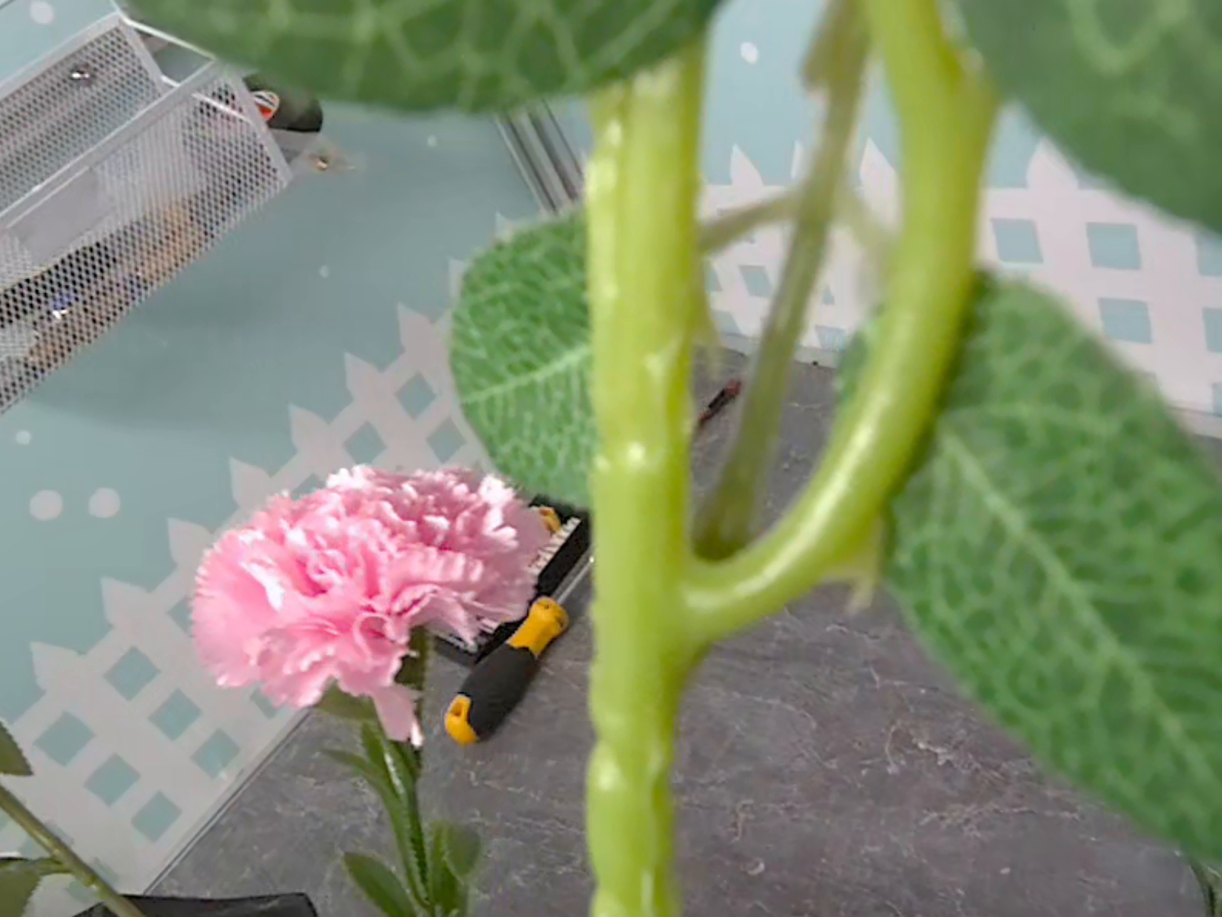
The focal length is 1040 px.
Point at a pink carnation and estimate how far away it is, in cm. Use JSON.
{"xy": [395, 554], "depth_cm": 21.0}
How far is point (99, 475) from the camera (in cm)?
74.1
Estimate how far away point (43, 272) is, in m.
0.573
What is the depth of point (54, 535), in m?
0.730
